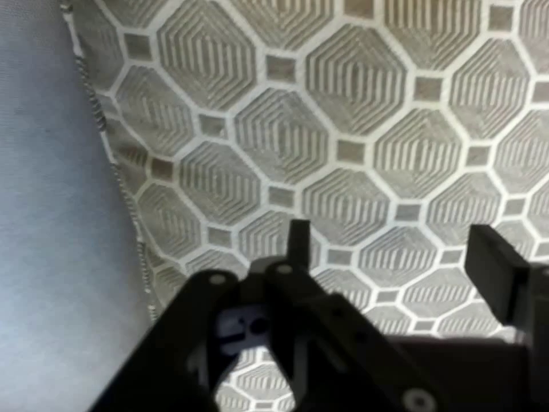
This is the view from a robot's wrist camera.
Input: If you measured straight from the spot at pixel (209, 113) to the spot at pixel (139, 91) with a ruler, what would you get? Reply in plain English.
Output: roughly 3.8 cm
Input: I want to know how far the spot at pixel (25, 295) is from the camera. Reply in plain English.
Output: About 36.0 cm from the camera.
Input: how far away is the spot at pixel (139, 91) from the camera in this shot
Reply in plain English.
Output: It's 21.3 cm away.
Input: What distance separates the spot at pixel (242, 149) from the camera? Reply in plain English.
Output: 21.2 cm from the camera.
Input: Need the closer of the spot at pixel (547, 87) and the spot at pixel (250, 335) to the camera. Reply in plain English.
Output: The spot at pixel (250, 335), it seems.
Input: Find the depth of the spot at pixel (544, 186). Reply in plain English.
Output: That's 22.9 cm.
